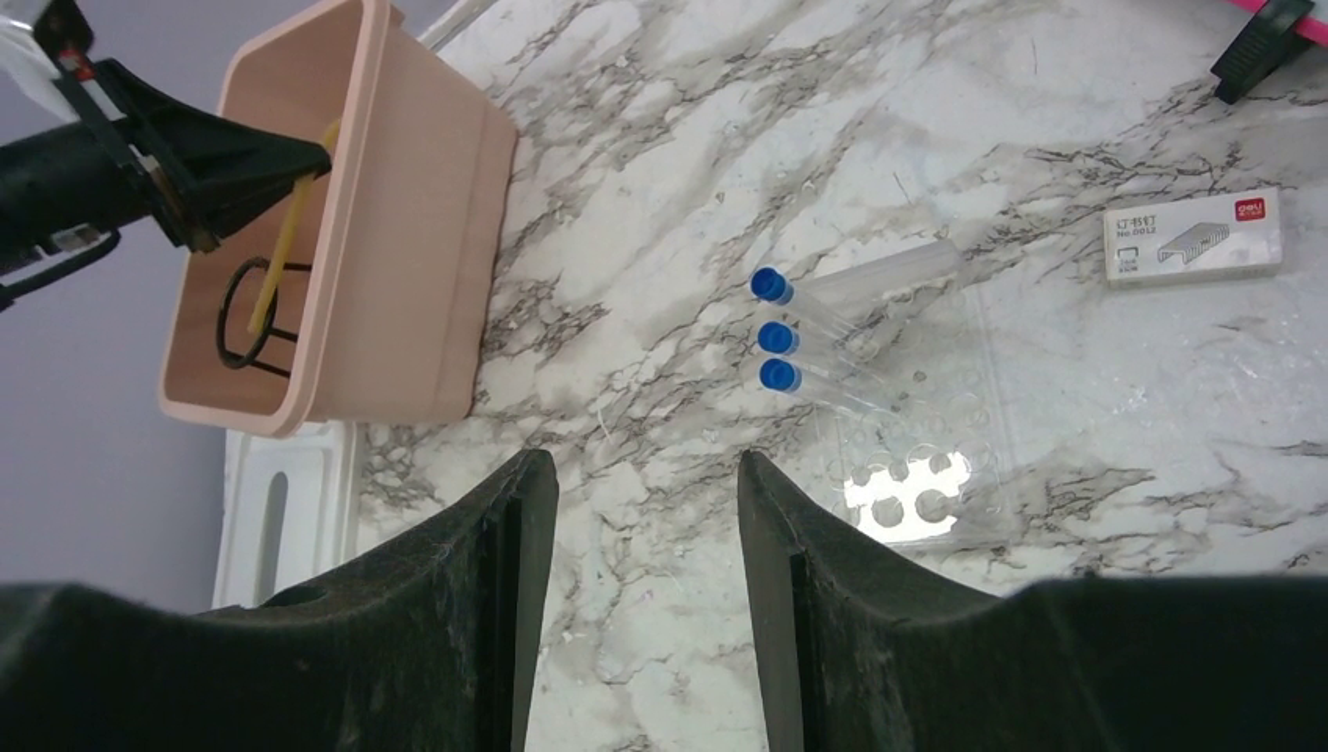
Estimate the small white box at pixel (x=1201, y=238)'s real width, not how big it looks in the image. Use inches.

1.3 in.

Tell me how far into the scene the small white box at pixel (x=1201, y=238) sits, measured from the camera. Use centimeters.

26.1 cm.

